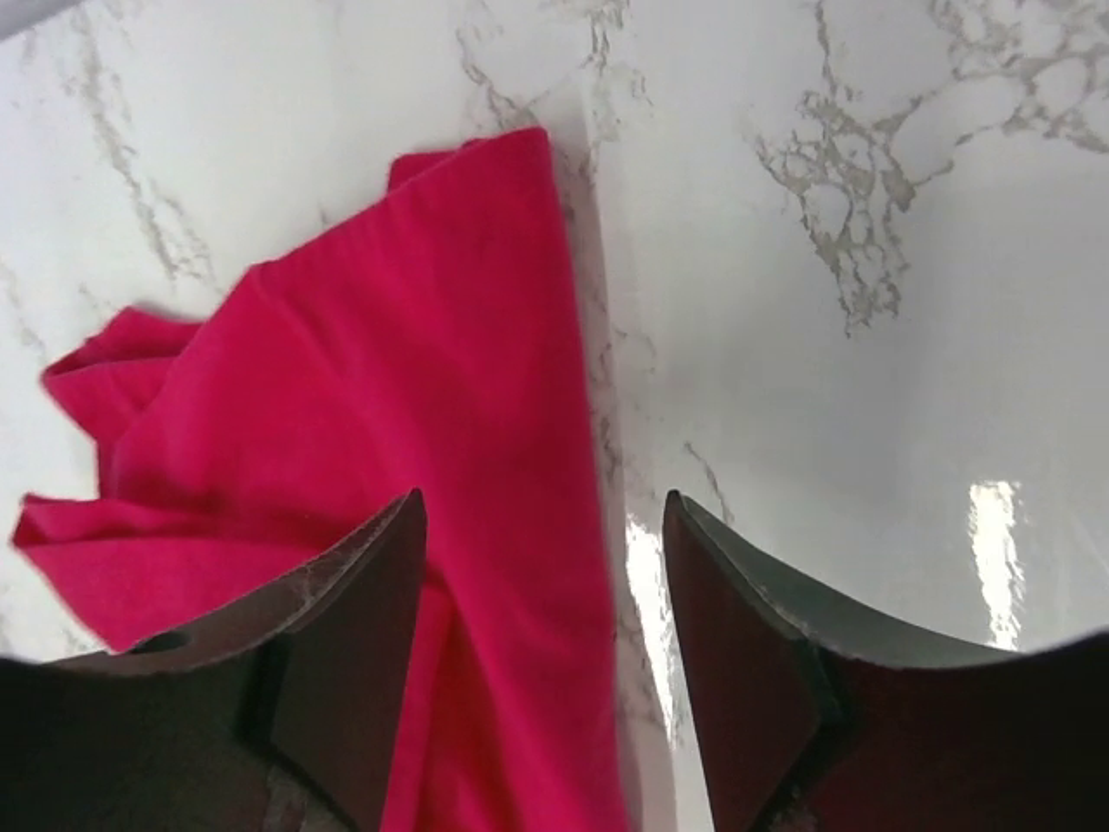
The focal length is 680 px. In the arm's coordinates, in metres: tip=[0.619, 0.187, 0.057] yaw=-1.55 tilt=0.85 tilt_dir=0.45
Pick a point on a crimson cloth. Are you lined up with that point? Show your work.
Crimson cloth: pixel (399, 356)
Spot straight below the gripper: (584, 490)
Error right in the image ≈ -0.044 m
Error up in the image ≈ 0.033 m
Image right, in the arm's axes = (cos(yaw), sin(yaw)) = (cos(-1.55), sin(-1.55)) = (0.021, -1.000)
Image up, in the arm's axes = (-sin(yaw), cos(yaw)) = (1.000, 0.021)
Move = error right · image right + error up · image up = -0.044 · (0.021, -1.000) + 0.033 · (1.000, 0.021) = (0.032, 0.045) m
Target = tip + move = (0.619, 0.187) + (0.032, 0.045) = (0.651, 0.232) m
Distance to move = √(0.032² + 0.045²) = 0.055 m
Lined up (within 0.02 m)? 0.055 ≥ 0.02, so no
